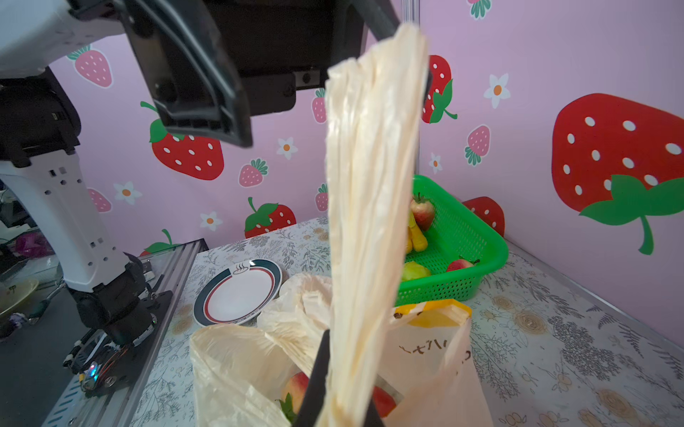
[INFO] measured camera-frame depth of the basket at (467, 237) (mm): 456
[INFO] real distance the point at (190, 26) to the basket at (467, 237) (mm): 495
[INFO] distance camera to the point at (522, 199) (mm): 495
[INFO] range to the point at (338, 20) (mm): 128
